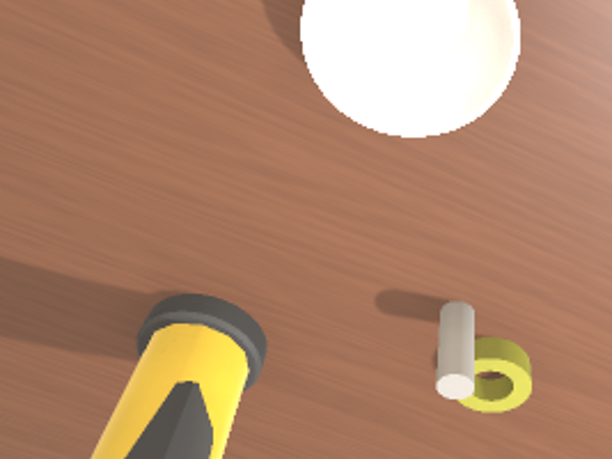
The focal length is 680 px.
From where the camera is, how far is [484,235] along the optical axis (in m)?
0.413

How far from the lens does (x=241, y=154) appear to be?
1.352 ft

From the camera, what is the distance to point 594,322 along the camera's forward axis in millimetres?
440

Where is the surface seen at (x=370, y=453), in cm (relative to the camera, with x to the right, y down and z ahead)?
(5.5, 18.4, 57.6)

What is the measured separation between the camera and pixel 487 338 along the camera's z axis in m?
0.467

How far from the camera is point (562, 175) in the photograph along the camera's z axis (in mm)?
375

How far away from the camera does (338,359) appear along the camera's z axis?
1.674 feet

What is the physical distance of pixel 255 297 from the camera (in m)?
0.485

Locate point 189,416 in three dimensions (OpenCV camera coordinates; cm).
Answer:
(-1.8, 3.0, 11.7)

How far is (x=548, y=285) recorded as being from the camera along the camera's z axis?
42.8cm

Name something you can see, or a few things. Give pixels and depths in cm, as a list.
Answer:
- bowl (411, 33): 33.7 cm
- cylinder (457, 352): 41.8 cm
